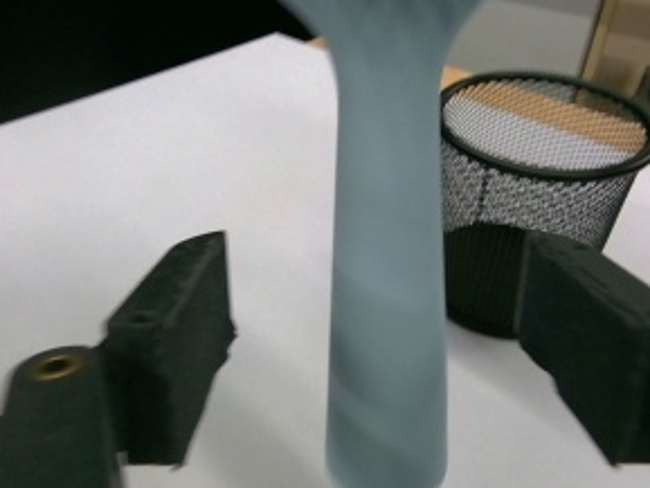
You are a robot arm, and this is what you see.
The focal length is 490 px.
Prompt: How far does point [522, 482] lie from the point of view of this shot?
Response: 18.5 centimetres.

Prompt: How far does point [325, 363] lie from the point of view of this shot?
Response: 23.0 centimetres.

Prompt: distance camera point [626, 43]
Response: 122.2 centimetres.

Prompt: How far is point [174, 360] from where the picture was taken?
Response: 7.1 centimetres.

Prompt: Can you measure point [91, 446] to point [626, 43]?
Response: 151.6 centimetres.

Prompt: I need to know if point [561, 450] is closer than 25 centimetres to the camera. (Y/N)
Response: Y.

